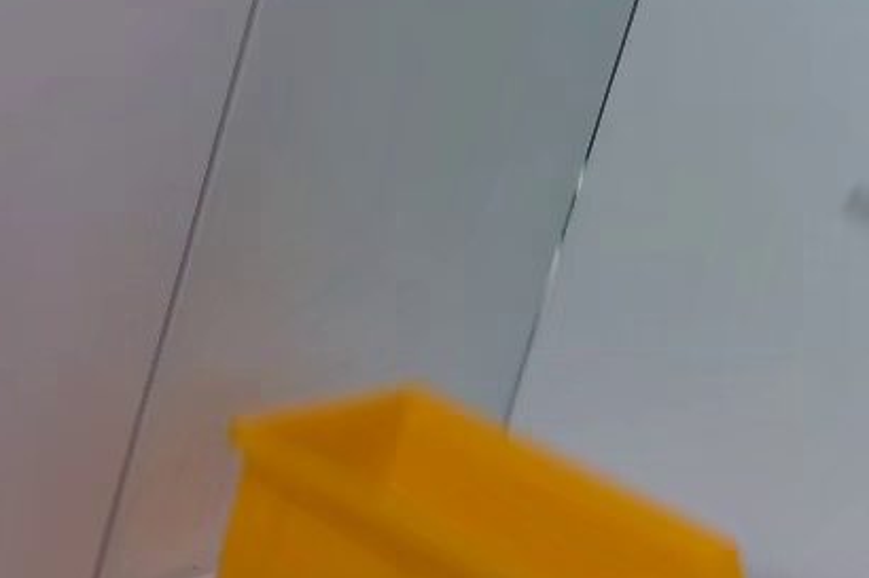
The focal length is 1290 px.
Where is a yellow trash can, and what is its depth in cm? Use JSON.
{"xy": [469, 560], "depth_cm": 48.3}
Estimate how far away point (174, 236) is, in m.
0.553
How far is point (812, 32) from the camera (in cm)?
84.8
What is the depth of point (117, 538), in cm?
58.9
